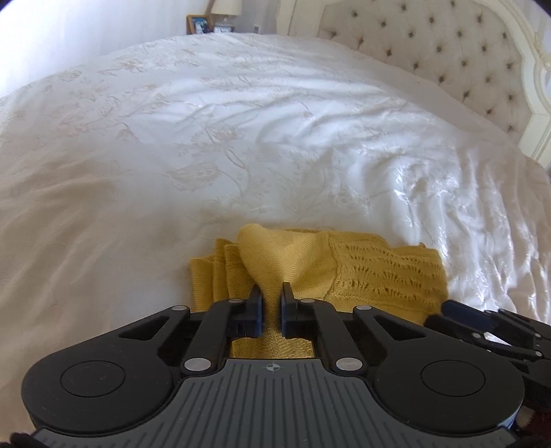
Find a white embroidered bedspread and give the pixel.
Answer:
x=241, y=138
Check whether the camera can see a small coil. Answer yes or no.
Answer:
No
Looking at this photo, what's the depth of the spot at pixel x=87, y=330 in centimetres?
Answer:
About 13.1 cm
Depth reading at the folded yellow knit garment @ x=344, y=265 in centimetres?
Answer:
About 17.1 cm
